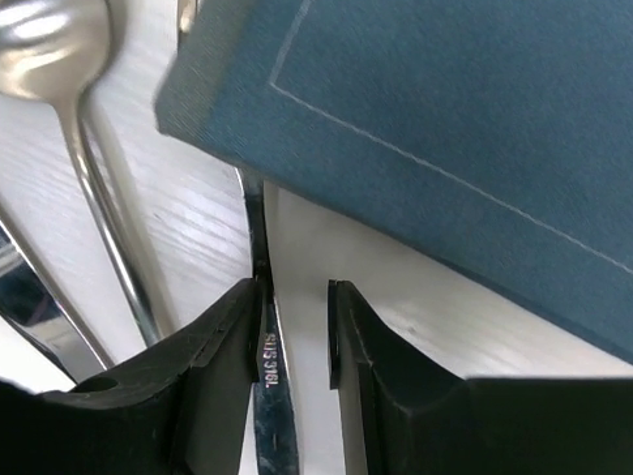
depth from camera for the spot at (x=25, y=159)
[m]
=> approximately 0.144 m
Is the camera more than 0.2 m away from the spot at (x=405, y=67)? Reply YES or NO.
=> NO
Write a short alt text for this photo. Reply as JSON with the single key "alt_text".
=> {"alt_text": "Black gripper fingers above a white surface with metal utensils and a dark blue-grey object with a pale line along its edge"}
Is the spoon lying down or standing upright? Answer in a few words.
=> lying down
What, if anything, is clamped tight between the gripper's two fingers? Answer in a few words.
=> nothing
